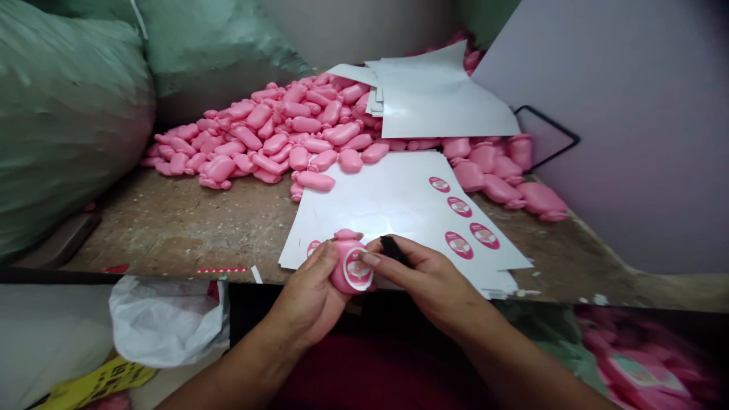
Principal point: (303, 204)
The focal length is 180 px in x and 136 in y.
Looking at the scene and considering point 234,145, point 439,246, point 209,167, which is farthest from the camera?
point 234,145

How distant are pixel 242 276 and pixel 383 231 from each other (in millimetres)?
239

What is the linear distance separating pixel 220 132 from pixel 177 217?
326 mm

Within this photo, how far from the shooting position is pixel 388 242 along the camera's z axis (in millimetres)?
162

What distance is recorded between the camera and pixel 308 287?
0.163 metres

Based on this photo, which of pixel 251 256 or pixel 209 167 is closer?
pixel 251 256

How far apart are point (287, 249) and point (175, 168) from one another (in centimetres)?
40.5

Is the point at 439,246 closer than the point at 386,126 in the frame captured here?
Yes

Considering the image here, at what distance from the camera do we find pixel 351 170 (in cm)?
35.0

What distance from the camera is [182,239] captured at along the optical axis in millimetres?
345

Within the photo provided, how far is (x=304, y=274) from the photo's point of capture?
175 mm

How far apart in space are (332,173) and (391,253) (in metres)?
0.249

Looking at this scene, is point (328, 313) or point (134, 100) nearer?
point (328, 313)

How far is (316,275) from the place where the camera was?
0.170 metres

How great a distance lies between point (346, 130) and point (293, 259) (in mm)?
363

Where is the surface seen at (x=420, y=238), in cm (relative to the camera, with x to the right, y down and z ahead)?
(16.8, 6.4, 25.5)

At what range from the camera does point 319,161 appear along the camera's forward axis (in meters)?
0.364

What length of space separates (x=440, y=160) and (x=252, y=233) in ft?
1.349

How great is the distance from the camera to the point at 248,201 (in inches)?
14.99

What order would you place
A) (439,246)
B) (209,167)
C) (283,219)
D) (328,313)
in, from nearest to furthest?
(328,313)
(439,246)
(283,219)
(209,167)

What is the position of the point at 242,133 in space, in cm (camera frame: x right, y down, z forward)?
(-14.1, -21.6, 40.9)

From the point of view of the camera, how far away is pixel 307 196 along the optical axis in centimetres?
33.5

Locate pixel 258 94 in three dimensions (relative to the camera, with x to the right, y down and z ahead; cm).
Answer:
(-11.8, -38.2, 46.5)
